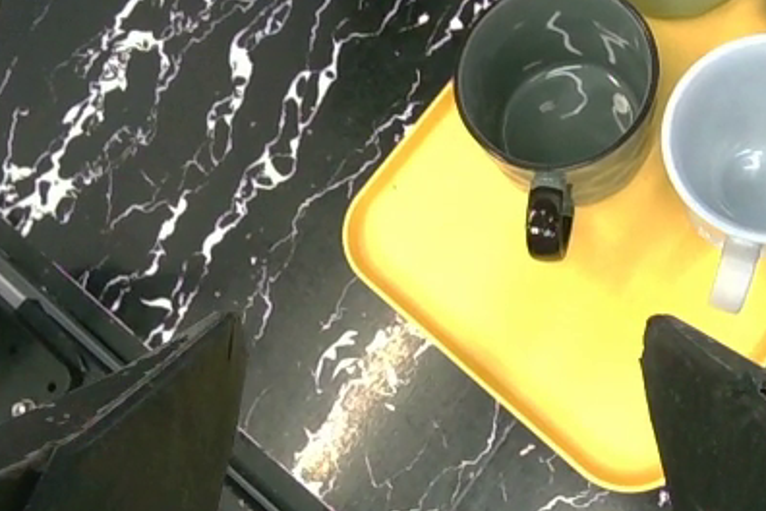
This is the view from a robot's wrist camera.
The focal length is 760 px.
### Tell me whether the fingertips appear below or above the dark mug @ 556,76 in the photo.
Below

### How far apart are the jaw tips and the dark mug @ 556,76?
Approximately 285 mm

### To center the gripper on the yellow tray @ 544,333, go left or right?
Right

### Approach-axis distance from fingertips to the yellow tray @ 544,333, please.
Approximately 133 mm

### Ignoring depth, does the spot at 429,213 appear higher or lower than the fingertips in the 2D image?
Higher

